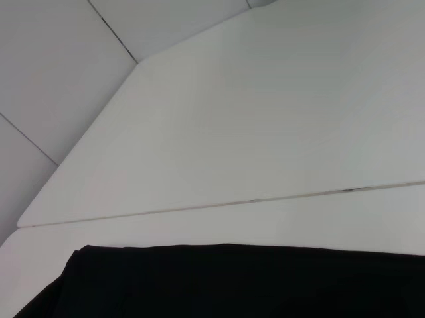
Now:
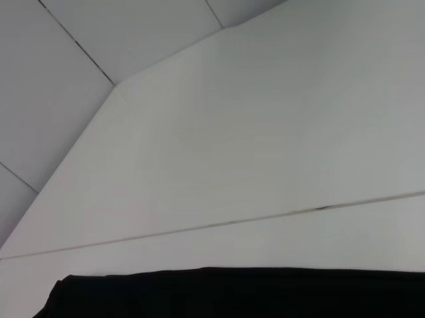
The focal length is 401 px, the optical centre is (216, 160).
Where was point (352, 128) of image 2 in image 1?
[383, 111]
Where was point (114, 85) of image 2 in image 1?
[136, 62]
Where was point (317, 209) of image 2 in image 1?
[342, 191]
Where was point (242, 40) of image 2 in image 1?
[270, 20]
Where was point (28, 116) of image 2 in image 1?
[52, 89]
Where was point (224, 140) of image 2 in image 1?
[247, 120]
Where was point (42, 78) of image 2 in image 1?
[66, 51]
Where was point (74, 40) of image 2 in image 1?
[100, 15]
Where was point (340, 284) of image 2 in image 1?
[364, 267]
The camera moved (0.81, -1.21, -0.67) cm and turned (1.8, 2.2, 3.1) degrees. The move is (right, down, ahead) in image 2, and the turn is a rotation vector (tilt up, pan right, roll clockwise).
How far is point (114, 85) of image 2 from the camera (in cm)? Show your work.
Same point in image 1: (136, 62)
Lens distortion: small
Without the rotation = (136, 62) rotated by (-1.8, -2.2, -3.1) degrees = (116, 79)
Parallax in y = 79 − 85 = -6 px, too small to triangulate
Depth ≈ 115.5 cm
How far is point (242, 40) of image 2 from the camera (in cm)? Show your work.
Same point in image 1: (270, 20)
Lens distortion: small
Without the rotation = (270, 20) rotated by (-1.8, -2.2, -3.1) degrees = (247, 32)
Parallax in y = 32 − 40 = -8 px, too small to triangulate
Depth ≈ 83.2 cm
